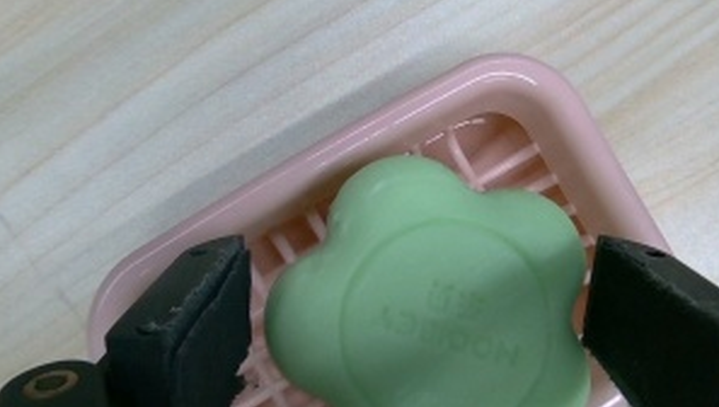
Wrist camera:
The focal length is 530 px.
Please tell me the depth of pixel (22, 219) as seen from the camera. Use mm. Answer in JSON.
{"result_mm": 143}
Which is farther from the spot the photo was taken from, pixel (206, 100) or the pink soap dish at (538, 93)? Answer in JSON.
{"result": "pixel (206, 100)"}
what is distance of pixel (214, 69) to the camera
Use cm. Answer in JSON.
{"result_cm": 15.0}
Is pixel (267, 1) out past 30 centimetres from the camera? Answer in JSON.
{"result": false}
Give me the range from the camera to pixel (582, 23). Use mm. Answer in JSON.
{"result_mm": 158}
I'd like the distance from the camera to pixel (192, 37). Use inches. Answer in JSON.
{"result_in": 5.9}
